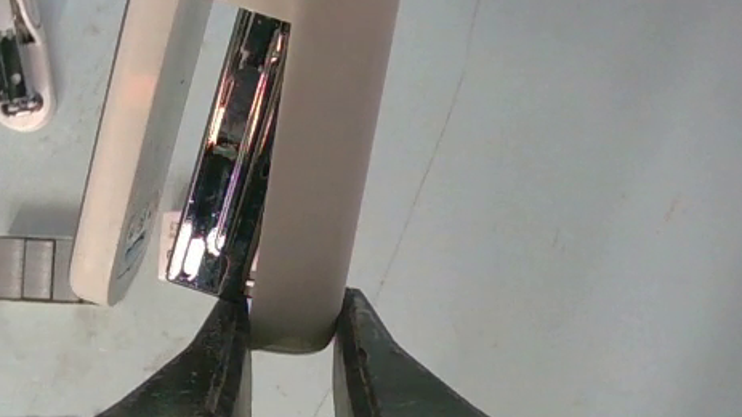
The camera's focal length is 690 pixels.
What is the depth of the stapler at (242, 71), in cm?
11.0
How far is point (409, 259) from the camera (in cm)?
31.9
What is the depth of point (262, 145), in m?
0.125
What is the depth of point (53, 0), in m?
0.322
